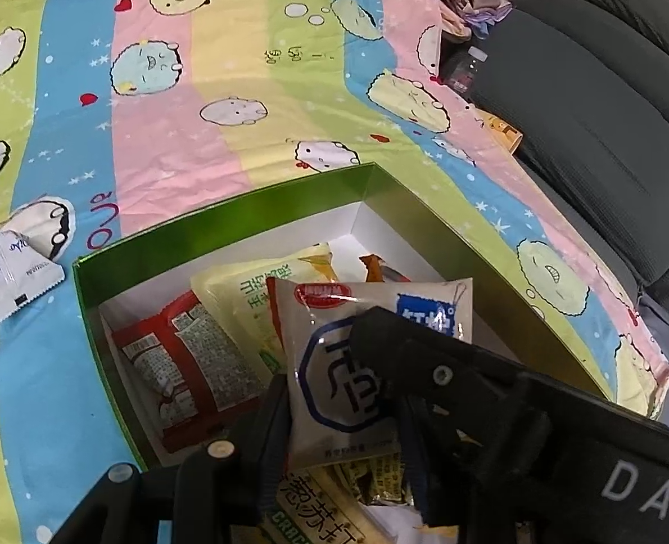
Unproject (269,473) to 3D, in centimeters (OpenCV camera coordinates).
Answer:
(-1.7, 5.0, 7.4)

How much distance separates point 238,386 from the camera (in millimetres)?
171

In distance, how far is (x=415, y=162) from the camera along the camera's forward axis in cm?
40.1

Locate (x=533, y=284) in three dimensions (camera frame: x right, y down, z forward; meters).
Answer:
(0.209, 0.010, 0.321)

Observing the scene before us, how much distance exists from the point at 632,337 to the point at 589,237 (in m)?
0.227

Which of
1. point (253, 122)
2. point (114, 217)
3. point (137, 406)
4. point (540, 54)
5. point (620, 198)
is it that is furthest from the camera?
point (540, 54)

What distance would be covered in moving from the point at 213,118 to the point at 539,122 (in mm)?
578

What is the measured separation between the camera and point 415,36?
54.6 centimetres

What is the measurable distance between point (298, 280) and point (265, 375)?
58 mm

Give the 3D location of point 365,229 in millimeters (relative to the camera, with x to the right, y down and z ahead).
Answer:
(23, -33, 263)

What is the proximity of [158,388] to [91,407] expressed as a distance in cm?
5.1

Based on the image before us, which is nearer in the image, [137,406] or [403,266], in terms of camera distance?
[137,406]

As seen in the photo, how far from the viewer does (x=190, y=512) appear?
0.052 metres

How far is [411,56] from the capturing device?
569 mm

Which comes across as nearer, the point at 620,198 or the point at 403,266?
the point at 403,266

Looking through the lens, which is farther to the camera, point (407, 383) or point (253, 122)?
point (253, 122)

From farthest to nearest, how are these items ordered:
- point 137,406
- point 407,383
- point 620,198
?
1. point 620,198
2. point 137,406
3. point 407,383

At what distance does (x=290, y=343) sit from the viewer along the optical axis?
4.55 inches

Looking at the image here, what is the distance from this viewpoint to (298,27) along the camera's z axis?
441mm

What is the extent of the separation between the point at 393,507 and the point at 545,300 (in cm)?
26.6

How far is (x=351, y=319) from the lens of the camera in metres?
0.120

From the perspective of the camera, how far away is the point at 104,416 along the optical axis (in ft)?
0.485

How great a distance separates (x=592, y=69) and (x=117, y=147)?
34.91 inches
